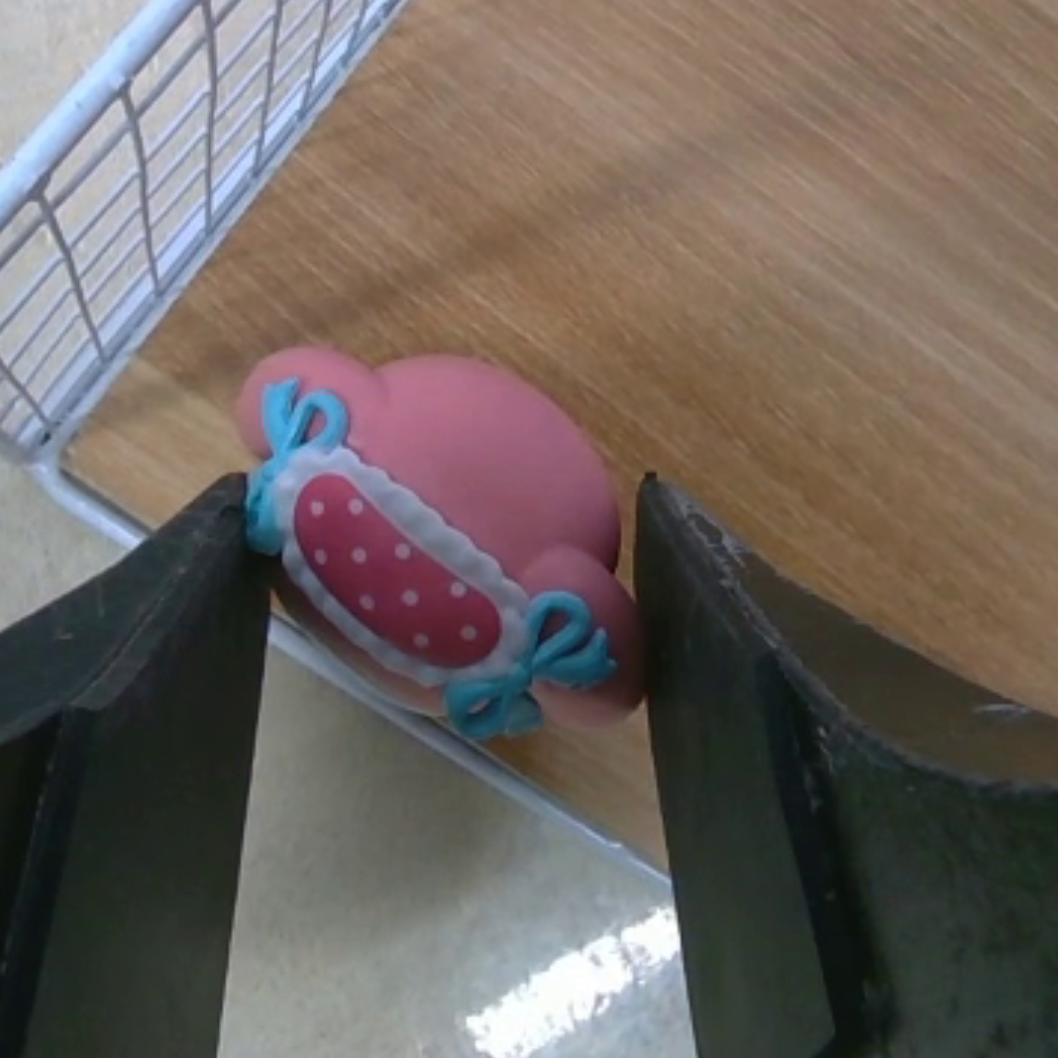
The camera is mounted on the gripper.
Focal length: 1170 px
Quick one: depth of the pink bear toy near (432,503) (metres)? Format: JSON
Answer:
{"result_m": 0.120}
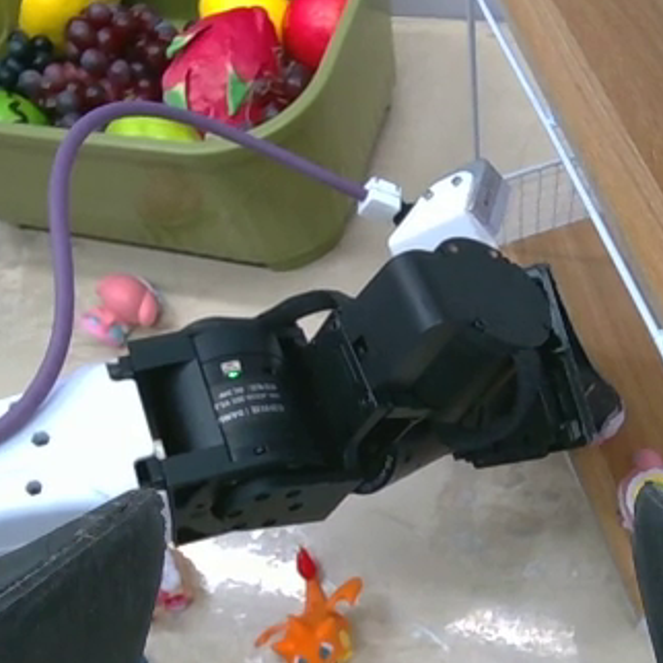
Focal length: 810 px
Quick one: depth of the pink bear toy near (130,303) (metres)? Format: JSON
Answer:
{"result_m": 0.611}
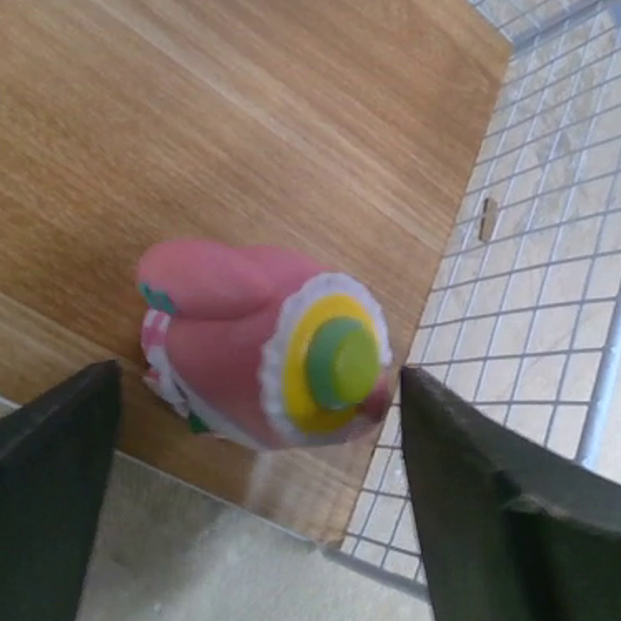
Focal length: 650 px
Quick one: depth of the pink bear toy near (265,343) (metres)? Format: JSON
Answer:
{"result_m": 0.110}
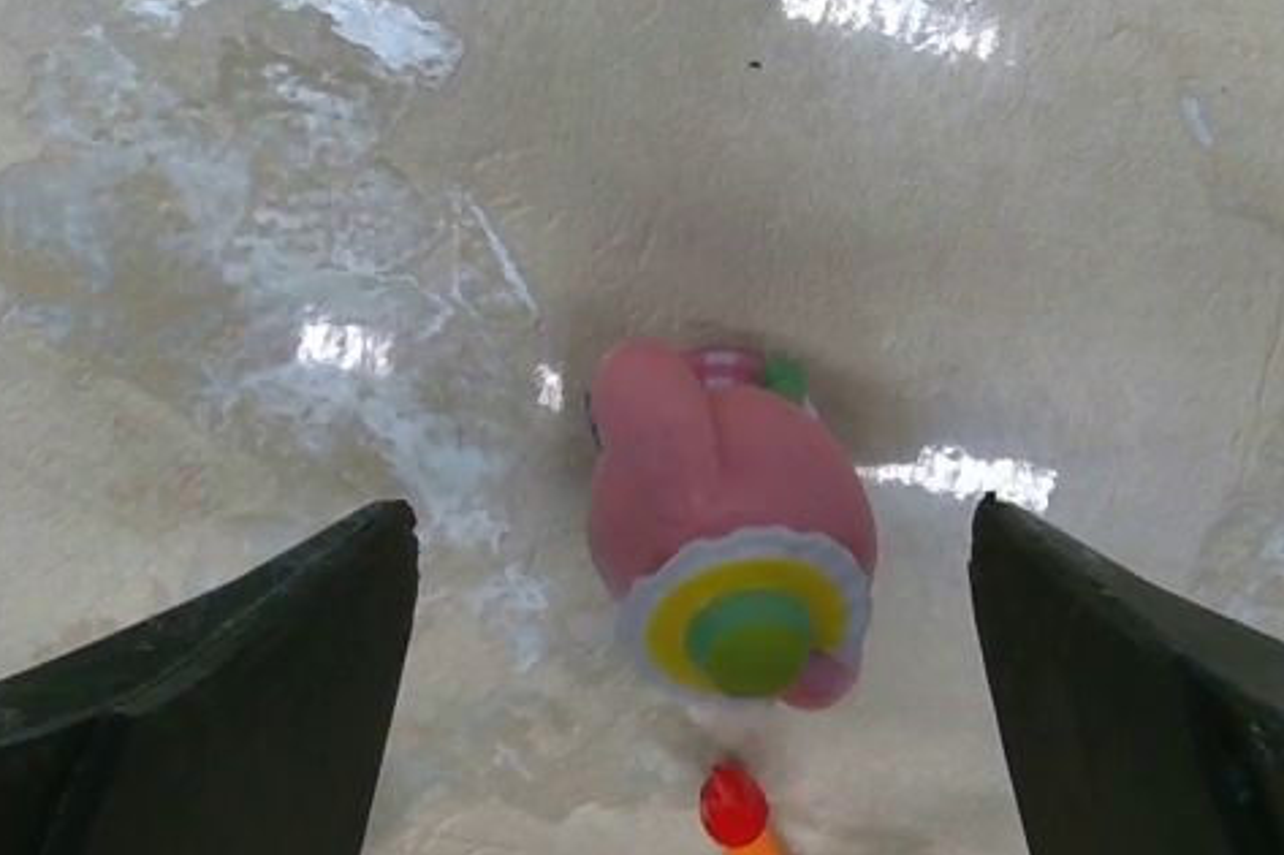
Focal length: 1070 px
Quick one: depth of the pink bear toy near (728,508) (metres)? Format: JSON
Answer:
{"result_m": 0.132}
